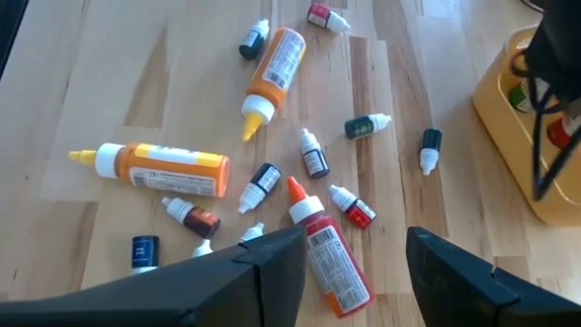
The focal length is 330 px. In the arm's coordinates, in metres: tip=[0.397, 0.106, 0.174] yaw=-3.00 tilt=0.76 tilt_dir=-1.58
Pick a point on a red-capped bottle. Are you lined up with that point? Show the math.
Red-capped bottle: pixel (331, 249)
Spot straight below the gripper: (311, 287)
Error right in the image ≈ 0.012 m
Error up in the image ≈ 0.026 m
Image right, in the arm's axes = (cos(yaw), sin(yaw)) = (cos(-3.00), sin(-3.00)) = (-0.990, -0.141)
Image up, in the arm's axes = (-sin(yaw), cos(yaw)) = (0.141, -0.990)
Move = error right × image right + error up × image up = 0.012 × (-0.990, -0.141) + 0.026 × (0.141, -0.990) = (-0.008, -0.027) m
Target = tip + move = (0.397, 0.106) + (-0.008, -0.027) = (0.389, 0.079) m
Distance to move = √((-0.008)² + (-0.027)²) = 0.028 m
Lined up (within 0.02 m)? 0.028 ≥ 0.02, so no
